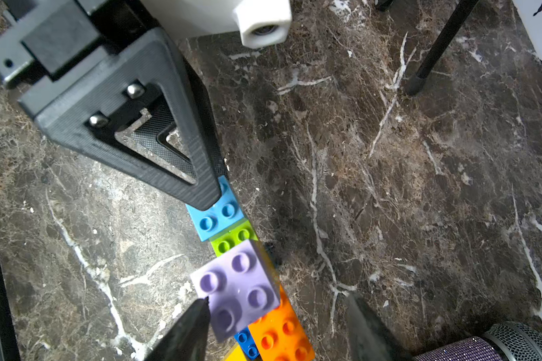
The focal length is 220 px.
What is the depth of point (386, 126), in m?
0.285
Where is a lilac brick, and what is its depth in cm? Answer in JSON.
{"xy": [236, 282], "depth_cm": 10.8}
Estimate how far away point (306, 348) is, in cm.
14.9
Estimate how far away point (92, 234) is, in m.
0.248
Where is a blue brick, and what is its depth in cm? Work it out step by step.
Pixel: (211, 220)
Opposite edges: (192, 220), (234, 196)
Size in pixels = sqrt((234 - 192)^2 + (220 - 196)^2) = 48 px
Physical size ≈ 3.0 cm
Depth = focal length * physical size / size in pixels = 220 * 3.0 / 48 = 13.8 cm
